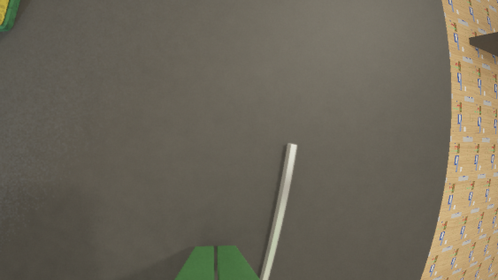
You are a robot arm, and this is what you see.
(1) how far to strafe and how far to raise or lower to aim at the driver bit
Answer in mm. Roughly is fine. Answer in a sentence.
Solution: Slide 22 mm right and 15 mm up.
